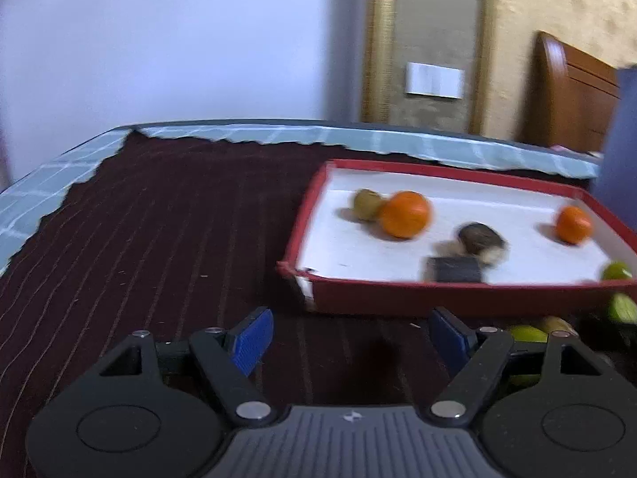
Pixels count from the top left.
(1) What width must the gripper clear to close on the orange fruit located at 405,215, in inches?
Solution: 1.7 in.
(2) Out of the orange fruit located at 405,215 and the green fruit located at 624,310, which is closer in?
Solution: The green fruit.
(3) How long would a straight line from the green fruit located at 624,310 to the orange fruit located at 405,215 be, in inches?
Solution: 7.4 in.
